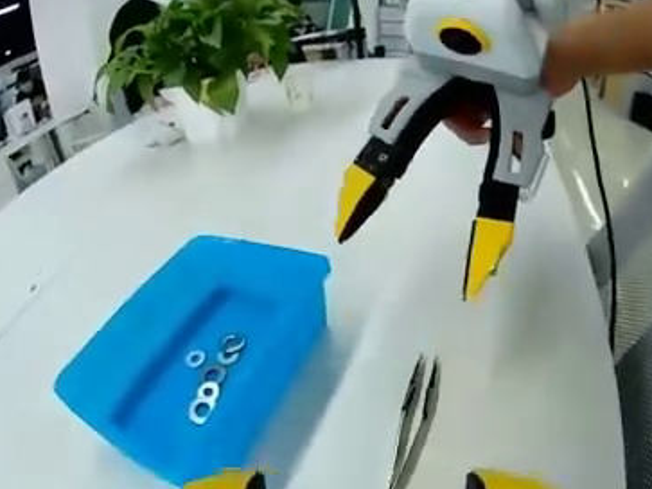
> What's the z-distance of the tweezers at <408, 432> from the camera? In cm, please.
19.1 cm
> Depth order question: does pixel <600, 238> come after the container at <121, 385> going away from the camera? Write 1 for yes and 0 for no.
1
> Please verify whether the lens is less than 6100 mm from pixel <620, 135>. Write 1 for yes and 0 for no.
1
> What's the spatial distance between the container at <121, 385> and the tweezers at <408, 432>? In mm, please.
195 mm
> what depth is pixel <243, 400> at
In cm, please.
18.1 cm
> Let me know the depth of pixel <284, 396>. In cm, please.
22.2 cm
